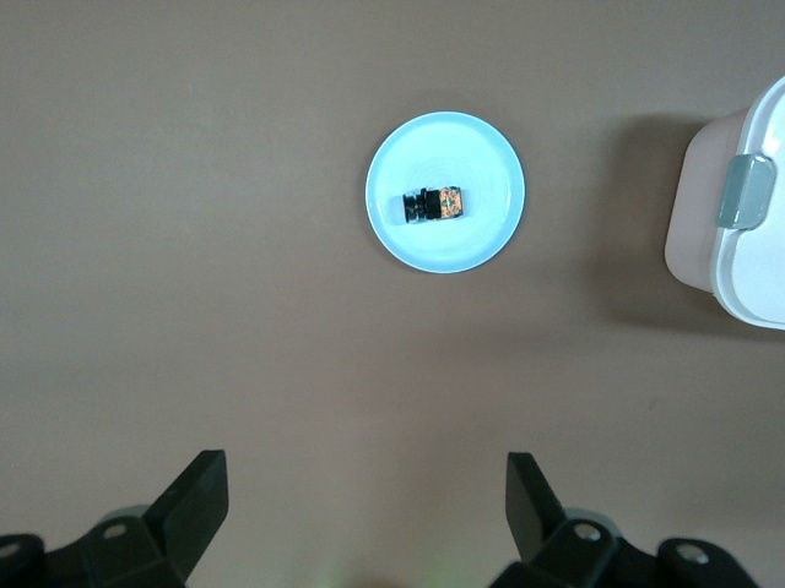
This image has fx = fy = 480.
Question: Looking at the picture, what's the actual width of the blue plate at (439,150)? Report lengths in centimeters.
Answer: 18.7

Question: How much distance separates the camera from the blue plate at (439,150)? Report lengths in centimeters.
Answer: 56.1

